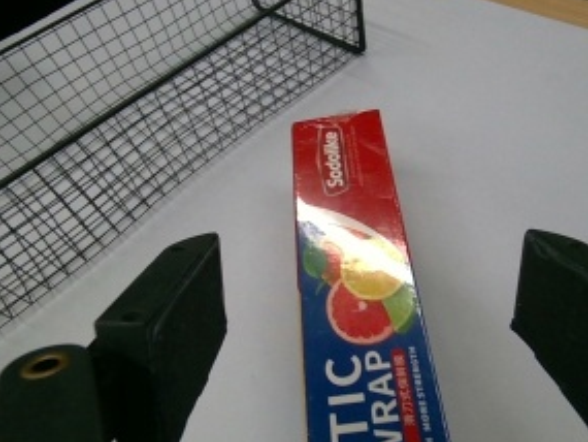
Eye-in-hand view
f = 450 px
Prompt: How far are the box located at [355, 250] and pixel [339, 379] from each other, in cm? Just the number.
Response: 5.9

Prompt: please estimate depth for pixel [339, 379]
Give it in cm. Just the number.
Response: 17.3

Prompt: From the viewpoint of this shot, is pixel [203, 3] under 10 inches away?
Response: No.

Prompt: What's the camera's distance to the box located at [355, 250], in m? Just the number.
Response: 0.206

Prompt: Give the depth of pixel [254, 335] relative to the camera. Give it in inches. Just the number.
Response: 9.9

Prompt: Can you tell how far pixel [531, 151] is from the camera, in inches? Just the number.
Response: 11.3

